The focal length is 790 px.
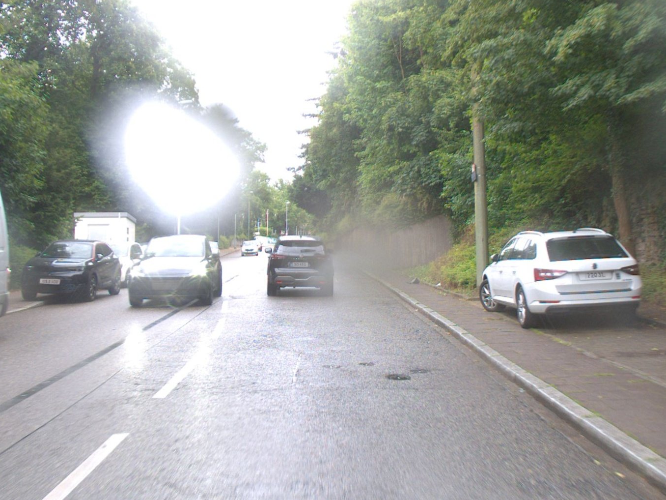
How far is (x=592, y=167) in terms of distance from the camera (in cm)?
1712

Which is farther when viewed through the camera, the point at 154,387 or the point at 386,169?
the point at 386,169

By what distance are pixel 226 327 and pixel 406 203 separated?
25077 mm

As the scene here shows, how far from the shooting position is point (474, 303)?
1770 centimetres

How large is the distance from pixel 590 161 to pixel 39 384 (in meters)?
12.0

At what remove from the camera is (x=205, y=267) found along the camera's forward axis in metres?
19.0

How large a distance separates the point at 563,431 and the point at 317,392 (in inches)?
104

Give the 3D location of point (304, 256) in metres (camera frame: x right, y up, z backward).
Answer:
(-0.74, -0.16, -20.73)

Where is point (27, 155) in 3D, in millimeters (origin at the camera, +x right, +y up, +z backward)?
(-9091, 2693, -23574)

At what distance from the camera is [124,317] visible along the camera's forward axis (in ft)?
54.1

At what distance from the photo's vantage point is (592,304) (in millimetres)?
11911

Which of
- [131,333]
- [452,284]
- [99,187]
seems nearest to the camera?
[131,333]

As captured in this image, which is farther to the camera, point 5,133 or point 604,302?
point 5,133

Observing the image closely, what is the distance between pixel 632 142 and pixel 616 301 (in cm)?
519

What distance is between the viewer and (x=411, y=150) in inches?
1540

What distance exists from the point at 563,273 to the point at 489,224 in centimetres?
1234

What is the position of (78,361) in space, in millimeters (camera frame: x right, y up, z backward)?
(-3290, -1370, -10297)

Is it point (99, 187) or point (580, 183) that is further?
point (99, 187)

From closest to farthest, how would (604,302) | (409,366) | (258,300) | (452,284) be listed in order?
(409,366), (604,302), (258,300), (452,284)

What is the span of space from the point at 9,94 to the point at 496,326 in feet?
50.2

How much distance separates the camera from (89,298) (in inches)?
801

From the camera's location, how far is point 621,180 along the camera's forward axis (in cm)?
1574

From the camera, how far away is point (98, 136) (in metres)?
53.5
